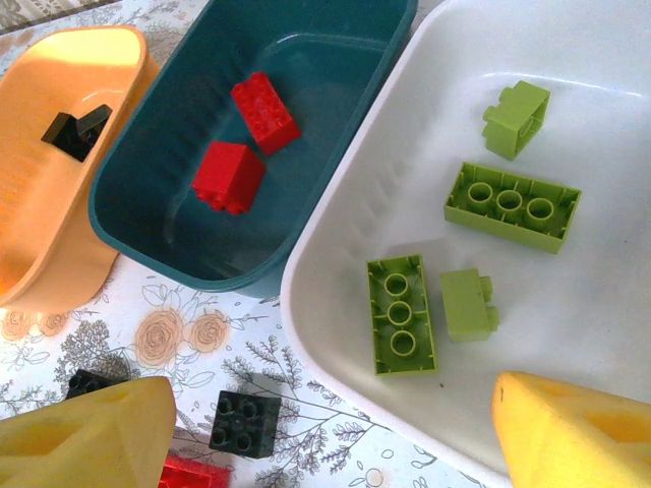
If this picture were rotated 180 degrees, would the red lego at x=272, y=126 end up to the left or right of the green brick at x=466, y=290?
right
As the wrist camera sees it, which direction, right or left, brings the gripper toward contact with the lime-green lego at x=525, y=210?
right
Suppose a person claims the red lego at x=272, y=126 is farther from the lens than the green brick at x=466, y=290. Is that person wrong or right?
right
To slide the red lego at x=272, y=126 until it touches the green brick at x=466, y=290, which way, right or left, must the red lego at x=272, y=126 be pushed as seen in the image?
right
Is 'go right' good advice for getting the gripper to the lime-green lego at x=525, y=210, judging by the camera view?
yes
